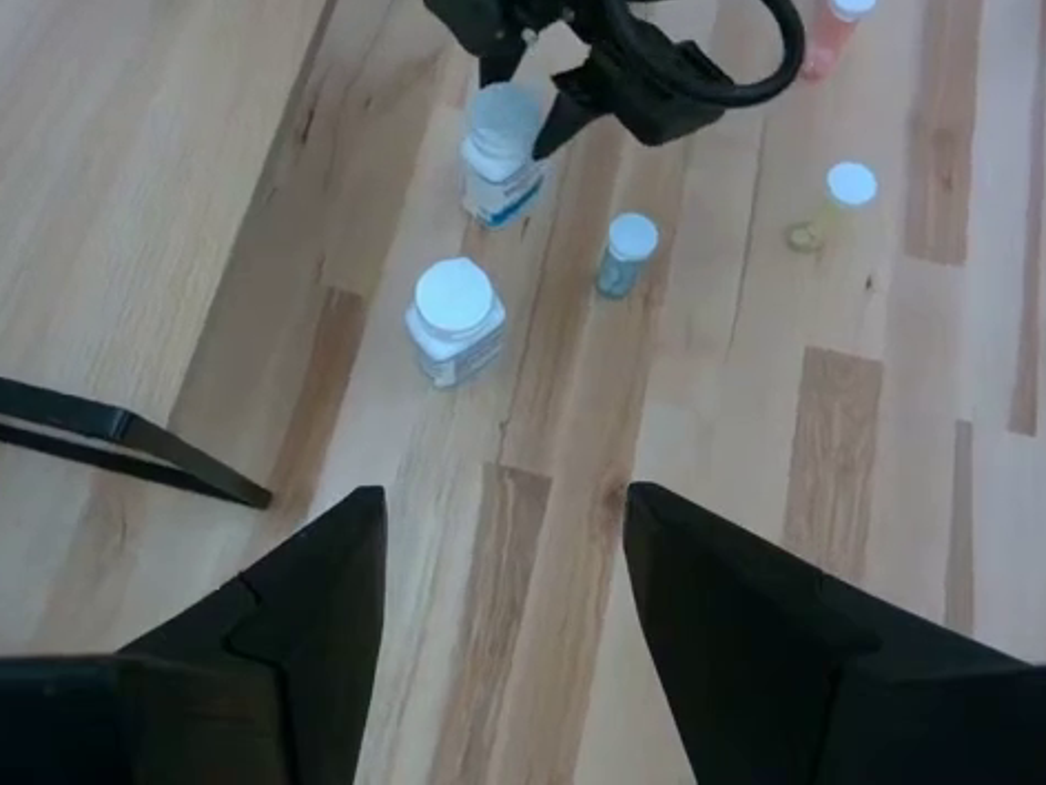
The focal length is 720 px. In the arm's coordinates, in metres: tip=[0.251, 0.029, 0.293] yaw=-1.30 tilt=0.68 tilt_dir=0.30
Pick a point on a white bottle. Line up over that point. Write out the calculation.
White bottle: at (455, 318)
Spot straight below the gripper: (473, 609)
Error right in the image ≈ -0.007 m
Error up in the image ≈ 0.136 m
Image right, in the arm's axes = (cos(yaw), sin(yaw)) = (cos(-1.30), sin(-1.30)) = (0.267, -0.964)
Image up, in the arm's axes = (-sin(yaw), cos(yaw)) = (0.964, 0.267)
Move = error right · image right + error up · image up = -0.007 · (0.267, -0.964) + 0.136 · (0.964, 0.267) = (0.129, 0.043) m
New position = tip + move = (0.251, 0.029) + (0.129, 0.043) = (0.380, 0.072) m
Length of the move = √(0.129² + 0.043²) = 0.136 m
Lined up to begin with (within 0.02 m)? 0.136 ≥ 0.02, so no
